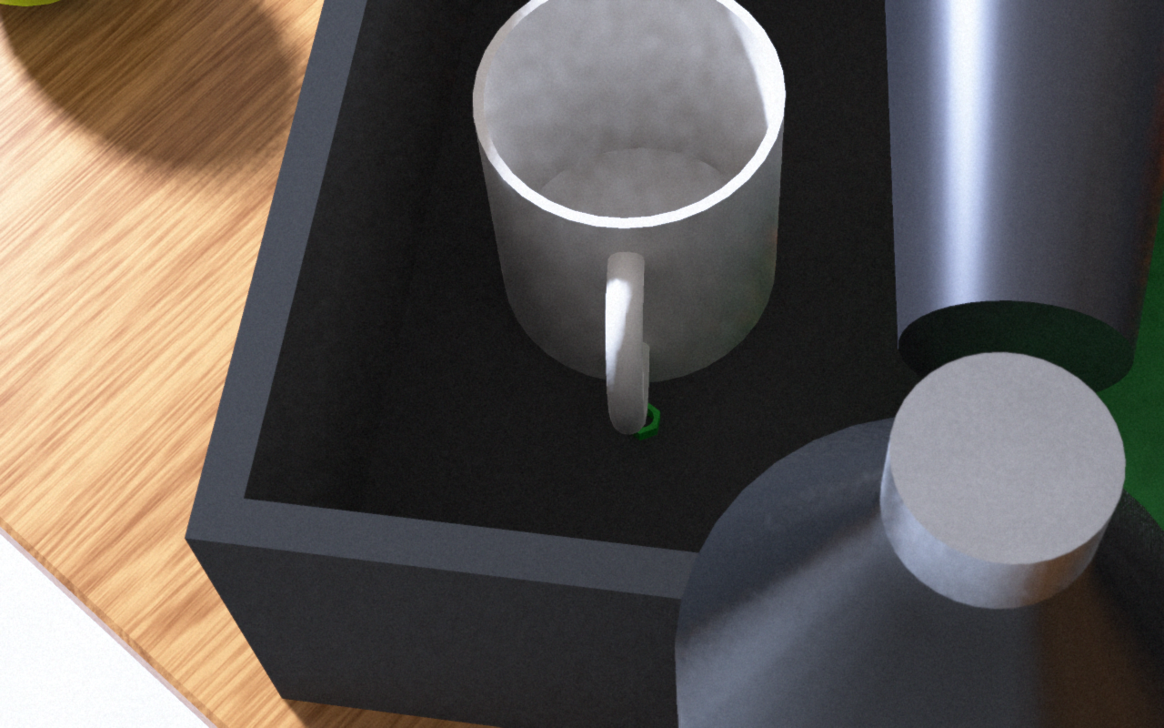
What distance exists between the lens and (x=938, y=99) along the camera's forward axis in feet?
1.71

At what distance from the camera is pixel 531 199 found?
21.11 inches

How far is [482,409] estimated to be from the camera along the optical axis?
610 mm

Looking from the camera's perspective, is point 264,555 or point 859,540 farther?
point 264,555

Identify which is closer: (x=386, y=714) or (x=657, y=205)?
(x=386, y=714)

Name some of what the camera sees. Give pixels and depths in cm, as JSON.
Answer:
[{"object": "cup", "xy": [1025, 178], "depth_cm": 50.0}]

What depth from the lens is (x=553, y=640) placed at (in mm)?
493

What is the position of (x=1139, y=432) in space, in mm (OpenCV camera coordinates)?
(164, 20, 590)

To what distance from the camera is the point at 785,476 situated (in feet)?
1.08

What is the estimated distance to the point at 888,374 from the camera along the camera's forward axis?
60.8 centimetres

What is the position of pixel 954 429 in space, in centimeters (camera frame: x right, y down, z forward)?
(4.8, 0.9, 26.0)

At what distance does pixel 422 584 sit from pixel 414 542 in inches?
0.51

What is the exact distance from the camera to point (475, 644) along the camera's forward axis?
0.51m

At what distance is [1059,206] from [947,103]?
0.04m

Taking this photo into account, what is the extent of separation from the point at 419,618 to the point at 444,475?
11.1cm

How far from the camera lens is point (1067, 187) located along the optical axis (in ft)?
1.64

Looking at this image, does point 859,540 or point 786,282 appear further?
point 786,282

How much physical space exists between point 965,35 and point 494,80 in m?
0.13
